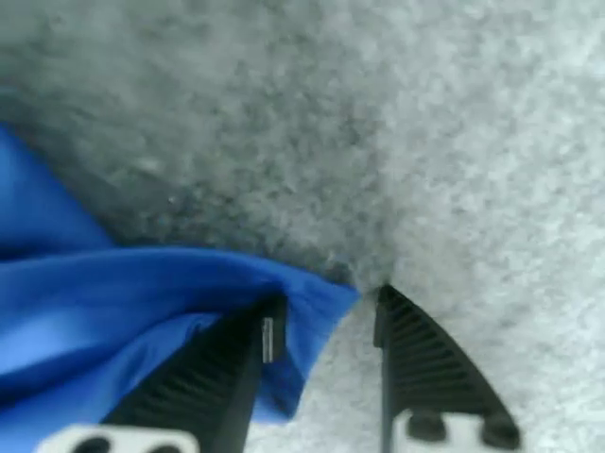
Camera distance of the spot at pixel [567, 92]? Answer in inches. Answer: 4.1 inches.
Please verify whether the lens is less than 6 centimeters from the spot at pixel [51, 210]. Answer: No.
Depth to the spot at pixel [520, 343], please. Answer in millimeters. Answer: 155 millimeters.
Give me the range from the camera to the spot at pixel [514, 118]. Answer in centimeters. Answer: 10.8 centimeters.
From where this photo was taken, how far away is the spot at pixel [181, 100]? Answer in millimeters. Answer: 98 millimeters.
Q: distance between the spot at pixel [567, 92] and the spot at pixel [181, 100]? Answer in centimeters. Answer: 9.3 centimeters.
